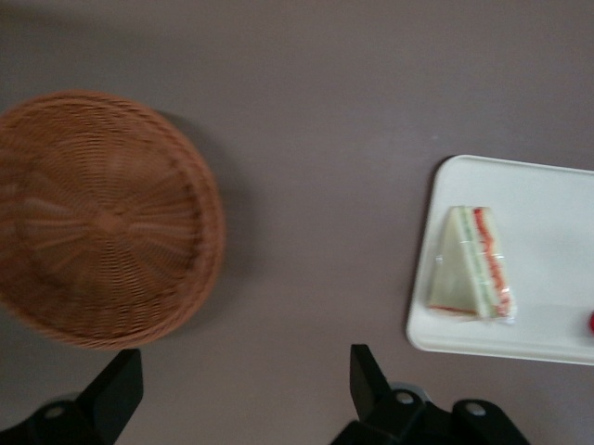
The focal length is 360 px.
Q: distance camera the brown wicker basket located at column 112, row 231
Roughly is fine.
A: The brown wicker basket located at column 112, row 231 sits about 44 cm away.
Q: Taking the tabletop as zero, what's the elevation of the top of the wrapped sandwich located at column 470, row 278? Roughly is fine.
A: It reaches 11 cm.
